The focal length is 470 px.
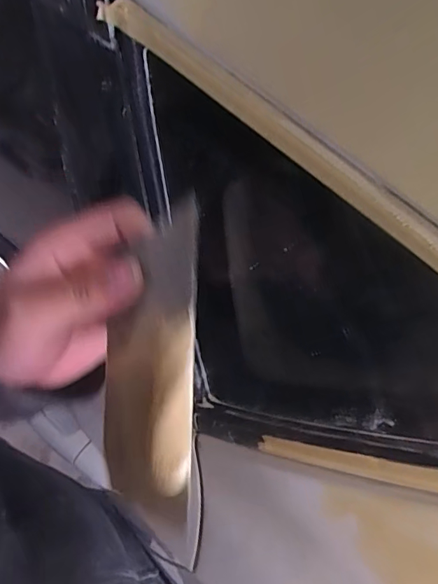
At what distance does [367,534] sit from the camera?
0.952 feet

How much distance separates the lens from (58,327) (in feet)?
0.772

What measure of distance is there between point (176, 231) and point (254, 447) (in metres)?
0.195

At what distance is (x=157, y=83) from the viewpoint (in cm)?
26.9

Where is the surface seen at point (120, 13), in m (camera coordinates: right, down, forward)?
(-0.057, -0.161, 0.269)

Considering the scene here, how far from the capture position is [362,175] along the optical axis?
0.702 feet

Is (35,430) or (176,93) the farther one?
(35,430)

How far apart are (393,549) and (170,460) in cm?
17.4

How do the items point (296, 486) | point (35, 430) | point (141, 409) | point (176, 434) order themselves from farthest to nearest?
point (35, 430), point (296, 486), point (141, 409), point (176, 434)

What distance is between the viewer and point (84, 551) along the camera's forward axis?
367 mm

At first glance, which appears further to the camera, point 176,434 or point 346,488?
point 346,488

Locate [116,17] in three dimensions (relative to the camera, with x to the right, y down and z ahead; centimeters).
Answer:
(-6.0, -16.0, 27.2)

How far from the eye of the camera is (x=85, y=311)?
23.3 centimetres

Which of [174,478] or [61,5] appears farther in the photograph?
[61,5]

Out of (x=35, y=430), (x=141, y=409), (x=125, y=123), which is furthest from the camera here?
(x=35, y=430)

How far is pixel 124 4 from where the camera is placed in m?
0.263

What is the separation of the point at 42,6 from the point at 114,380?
0.235m

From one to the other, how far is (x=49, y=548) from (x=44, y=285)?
0.219 m

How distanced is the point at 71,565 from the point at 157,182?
0.939 feet

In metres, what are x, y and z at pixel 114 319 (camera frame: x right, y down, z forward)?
(-0.052, 0.014, 0.234)

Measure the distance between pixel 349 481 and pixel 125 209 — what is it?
0.208m

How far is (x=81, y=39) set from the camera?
11.38 inches

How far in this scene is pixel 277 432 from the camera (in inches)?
12.60
